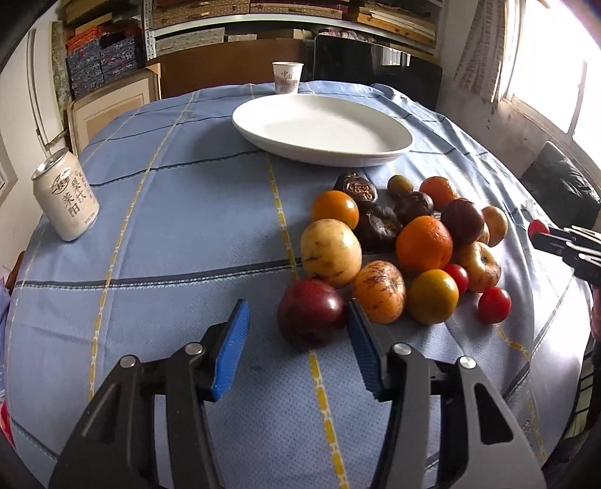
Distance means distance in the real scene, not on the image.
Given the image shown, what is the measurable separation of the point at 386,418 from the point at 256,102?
1.365 feet

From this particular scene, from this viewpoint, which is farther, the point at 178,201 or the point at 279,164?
the point at 279,164

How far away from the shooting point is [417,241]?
14.6 centimetres

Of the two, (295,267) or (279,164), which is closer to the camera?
(295,267)

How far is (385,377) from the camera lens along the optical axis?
2.55 inches

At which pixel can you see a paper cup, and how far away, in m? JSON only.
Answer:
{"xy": [287, 76], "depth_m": 0.426}

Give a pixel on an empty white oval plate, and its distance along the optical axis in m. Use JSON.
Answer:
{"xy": [322, 129], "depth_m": 0.321}

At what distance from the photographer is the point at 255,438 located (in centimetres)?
9.1

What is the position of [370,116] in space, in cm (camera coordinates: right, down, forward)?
(12.9, -23.2, 34.6)

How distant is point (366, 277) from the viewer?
13.3 centimetres

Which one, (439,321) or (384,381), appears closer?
(384,381)

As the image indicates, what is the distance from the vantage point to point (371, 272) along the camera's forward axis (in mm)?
134

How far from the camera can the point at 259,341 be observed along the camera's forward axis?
13.2 centimetres

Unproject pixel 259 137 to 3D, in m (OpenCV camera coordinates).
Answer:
(-0.039, -0.115, 0.220)

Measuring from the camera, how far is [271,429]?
0.10m

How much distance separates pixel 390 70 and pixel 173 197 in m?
1.53

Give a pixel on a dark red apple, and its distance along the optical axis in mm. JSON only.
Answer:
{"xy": [311, 311], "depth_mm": 113}

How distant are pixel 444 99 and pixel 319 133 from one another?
5.436ft

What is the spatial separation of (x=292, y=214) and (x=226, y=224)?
0.192 ft

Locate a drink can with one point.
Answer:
(65, 196)

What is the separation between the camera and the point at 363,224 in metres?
0.18
